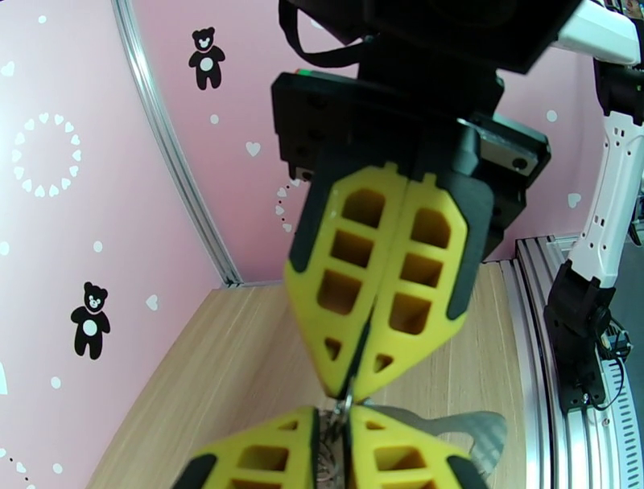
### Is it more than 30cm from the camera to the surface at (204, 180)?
Yep.

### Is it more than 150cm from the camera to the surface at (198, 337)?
Nope.

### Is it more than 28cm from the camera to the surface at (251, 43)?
Yep.

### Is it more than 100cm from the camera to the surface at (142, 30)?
Nope.

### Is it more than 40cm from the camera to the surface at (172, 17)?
Yep.

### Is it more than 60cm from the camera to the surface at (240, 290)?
Yep.

